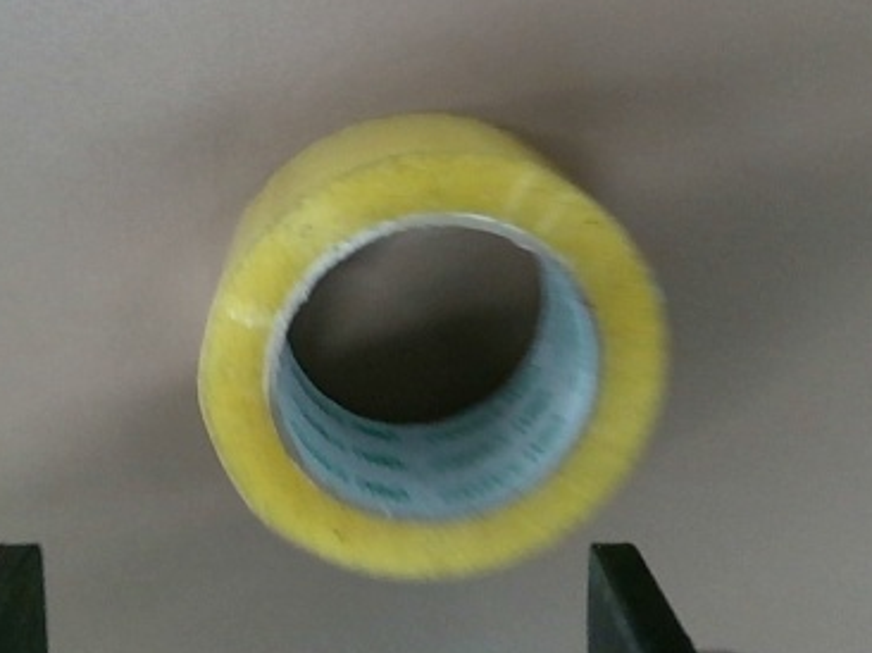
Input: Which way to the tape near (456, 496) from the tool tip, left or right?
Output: Right
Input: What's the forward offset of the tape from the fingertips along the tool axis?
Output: 5.5 cm
